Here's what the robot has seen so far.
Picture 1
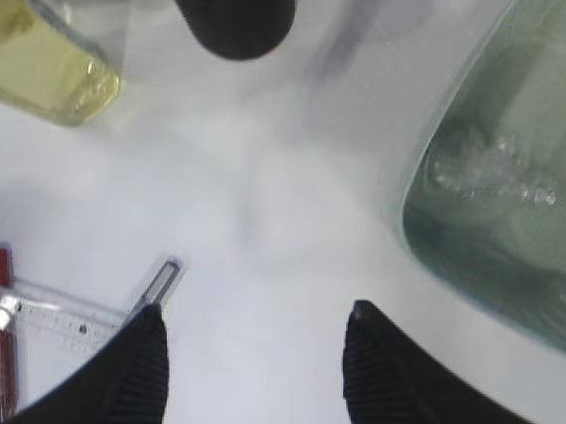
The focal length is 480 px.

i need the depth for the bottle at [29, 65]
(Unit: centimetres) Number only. 27.0
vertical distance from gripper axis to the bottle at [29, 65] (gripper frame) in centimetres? up by 3.6
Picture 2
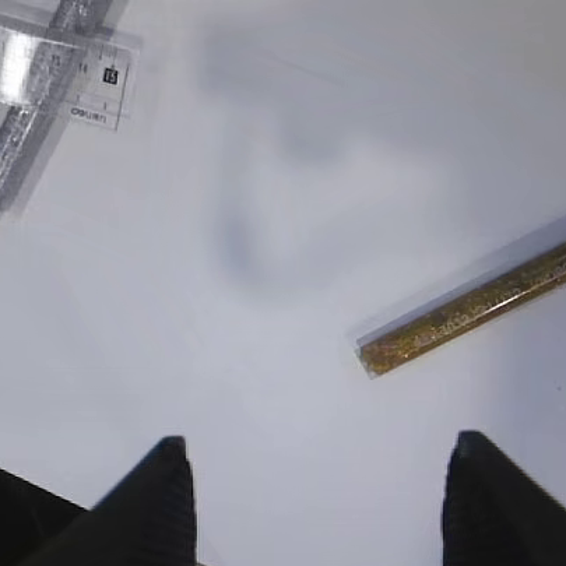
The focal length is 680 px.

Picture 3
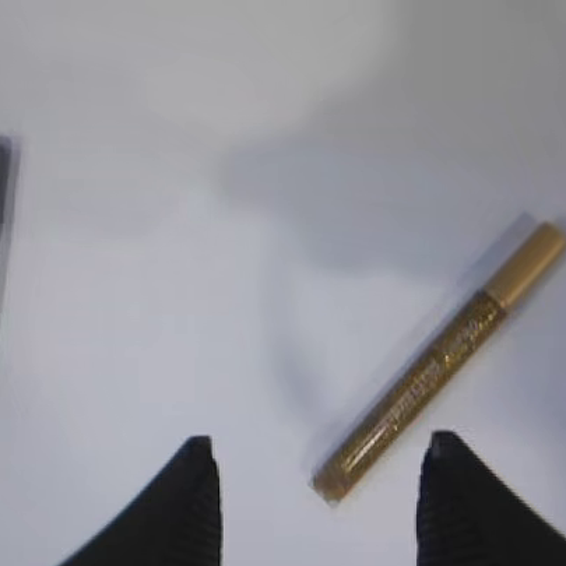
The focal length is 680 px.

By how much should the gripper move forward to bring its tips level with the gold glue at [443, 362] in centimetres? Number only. 11.7
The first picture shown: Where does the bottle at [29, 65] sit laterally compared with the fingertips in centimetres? left by 12.0
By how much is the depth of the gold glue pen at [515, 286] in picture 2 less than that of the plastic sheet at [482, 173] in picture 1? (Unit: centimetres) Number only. 6.5
